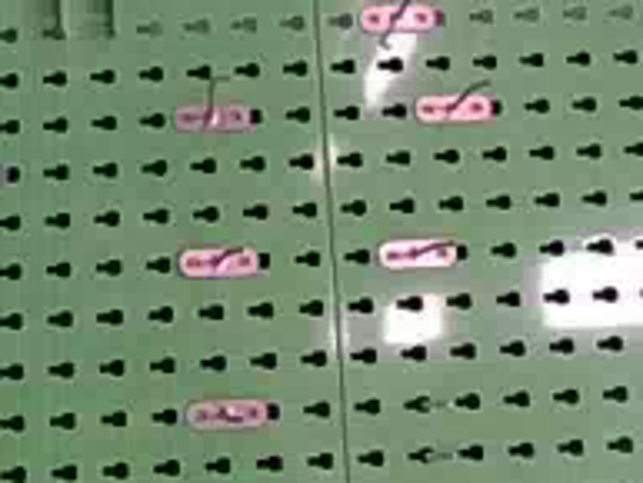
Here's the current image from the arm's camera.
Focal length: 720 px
1. How much distance lies between pixel (501,368) and pixel (198,221), point to point in meters?
Approximately 0.335 metres.
2. What's the as-the-crow-flies distance from pixel (371,94) to pixel (224,121) in meters?
0.155 metres or so.
3. What's the distance from my viewpoint to pixel (188,174) in meters?
Its depth is about 0.724 metres.
4. Let me know the depth of pixel (11,128). (Unit: meters)
Looks like 0.728 metres.
5. Camera distance of pixel (501,368) in meters?
Roughly 0.751 metres from the viewpoint.
